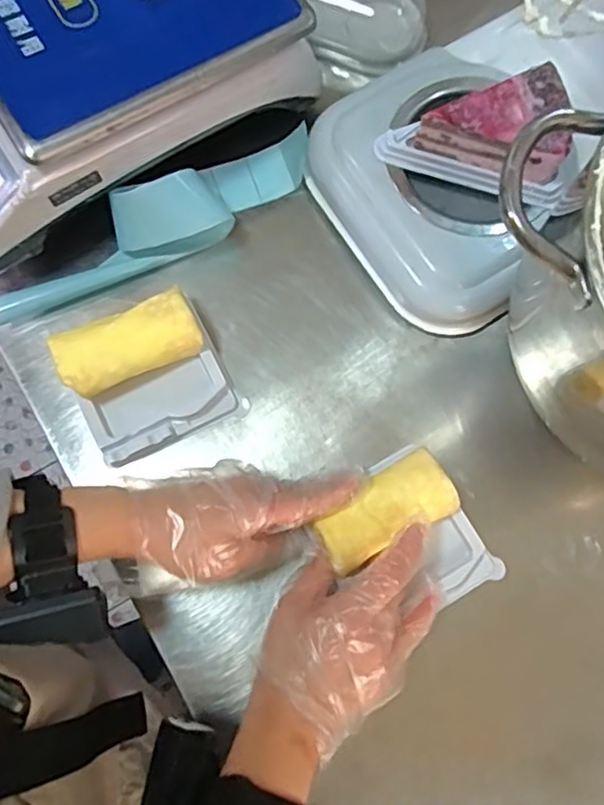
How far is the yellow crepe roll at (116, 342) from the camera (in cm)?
49.6
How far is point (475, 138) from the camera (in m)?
0.460
